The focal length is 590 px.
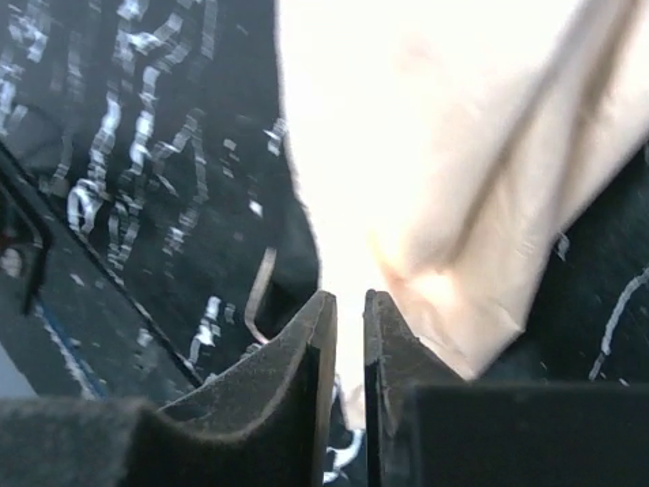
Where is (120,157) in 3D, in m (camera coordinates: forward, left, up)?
(0.343, 0.114, 0.049)

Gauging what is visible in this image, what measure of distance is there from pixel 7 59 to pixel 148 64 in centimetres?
17.5

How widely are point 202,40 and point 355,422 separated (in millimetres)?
192

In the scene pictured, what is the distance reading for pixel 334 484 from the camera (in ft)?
0.820

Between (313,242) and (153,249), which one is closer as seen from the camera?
(313,242)

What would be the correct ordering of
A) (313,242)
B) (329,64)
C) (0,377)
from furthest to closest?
(0,377)
(313,242)
(329,64)

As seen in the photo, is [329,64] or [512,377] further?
[512,377]

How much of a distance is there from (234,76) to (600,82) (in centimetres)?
19.0

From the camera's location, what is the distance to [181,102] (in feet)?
0.997

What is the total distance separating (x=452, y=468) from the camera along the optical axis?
0.112 feet

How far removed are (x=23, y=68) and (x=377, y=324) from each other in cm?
39.3

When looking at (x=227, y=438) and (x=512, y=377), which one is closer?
(x=227, y=438)

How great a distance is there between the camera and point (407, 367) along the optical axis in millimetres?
92

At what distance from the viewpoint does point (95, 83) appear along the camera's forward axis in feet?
1.171

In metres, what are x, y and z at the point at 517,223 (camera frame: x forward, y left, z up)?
(0.140, -0.047, 0.005)

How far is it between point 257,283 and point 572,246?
14.1cm

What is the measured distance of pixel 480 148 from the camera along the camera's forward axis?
0.130 meters

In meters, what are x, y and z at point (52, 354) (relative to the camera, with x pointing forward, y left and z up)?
(0.408, 0.179, -0.073)

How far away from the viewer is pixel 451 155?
5.36 inches

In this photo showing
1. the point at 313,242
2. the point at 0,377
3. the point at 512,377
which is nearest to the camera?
the point at 512,377

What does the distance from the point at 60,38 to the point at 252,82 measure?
182 mm

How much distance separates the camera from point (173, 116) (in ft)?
1.013

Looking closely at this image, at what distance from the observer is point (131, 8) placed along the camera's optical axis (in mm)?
329
